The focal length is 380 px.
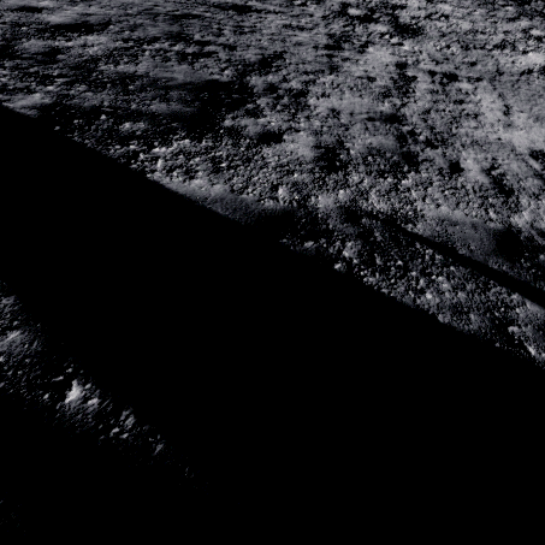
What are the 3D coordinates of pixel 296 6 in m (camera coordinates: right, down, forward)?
(0.87, -9.75, 13.18)

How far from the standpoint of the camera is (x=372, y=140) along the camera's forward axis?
745cm

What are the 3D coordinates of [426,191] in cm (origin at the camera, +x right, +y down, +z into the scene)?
(264, -143, 658)

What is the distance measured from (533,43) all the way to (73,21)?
22.8 metres

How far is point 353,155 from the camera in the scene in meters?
6.66

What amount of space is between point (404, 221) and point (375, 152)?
83.9 inches

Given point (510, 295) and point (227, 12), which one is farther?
point (227, 12)

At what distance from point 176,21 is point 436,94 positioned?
304 inches

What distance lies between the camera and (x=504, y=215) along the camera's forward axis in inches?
274

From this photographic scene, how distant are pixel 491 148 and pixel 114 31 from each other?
9213 mm

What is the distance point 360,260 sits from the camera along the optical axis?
4.40m

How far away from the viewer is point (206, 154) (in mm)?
5179

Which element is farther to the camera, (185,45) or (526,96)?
(526,96)

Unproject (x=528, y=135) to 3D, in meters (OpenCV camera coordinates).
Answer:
(7.71, -4.20, 11.42)

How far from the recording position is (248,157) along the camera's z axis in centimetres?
550

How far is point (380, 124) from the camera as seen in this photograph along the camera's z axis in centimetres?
824

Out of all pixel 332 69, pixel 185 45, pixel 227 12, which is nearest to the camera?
pixel 185 45

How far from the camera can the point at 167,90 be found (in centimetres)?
638

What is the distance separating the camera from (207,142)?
5413 mm

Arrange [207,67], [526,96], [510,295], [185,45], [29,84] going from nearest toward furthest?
[510,295]
[29,84]
[207,67]
[185,45]
[526,96]

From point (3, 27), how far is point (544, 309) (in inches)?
375

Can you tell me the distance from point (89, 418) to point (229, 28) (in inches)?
411

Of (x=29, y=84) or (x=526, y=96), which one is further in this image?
(x=526, y=96)
